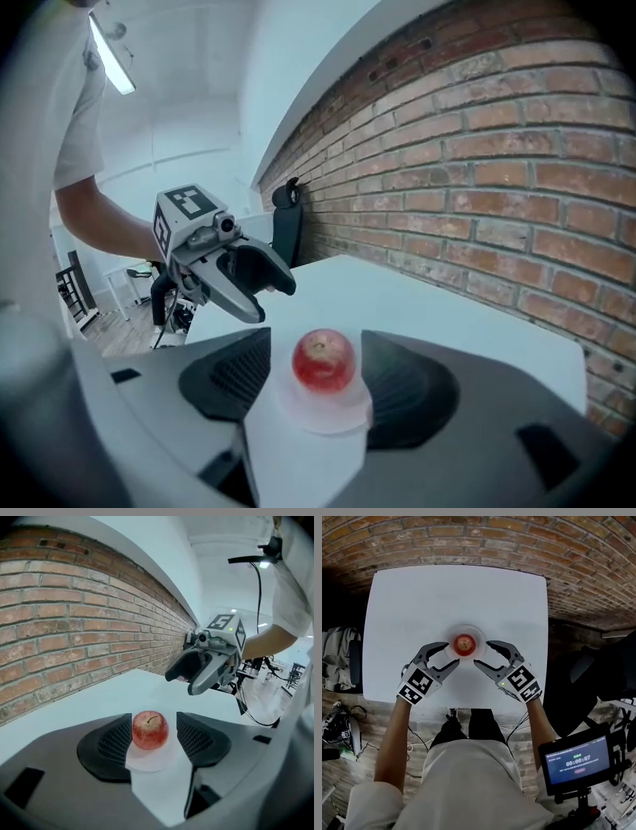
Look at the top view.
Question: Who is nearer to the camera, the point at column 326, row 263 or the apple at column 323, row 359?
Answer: The apple at column 323, row 359.

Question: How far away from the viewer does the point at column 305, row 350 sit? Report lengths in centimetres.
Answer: About 16.8 centimetres.

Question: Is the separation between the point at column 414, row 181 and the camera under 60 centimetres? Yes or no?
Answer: Yes.

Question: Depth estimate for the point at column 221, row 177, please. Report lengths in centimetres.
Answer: About 210.5 centimetres.

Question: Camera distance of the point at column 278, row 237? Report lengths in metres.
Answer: About 1.069 metres.

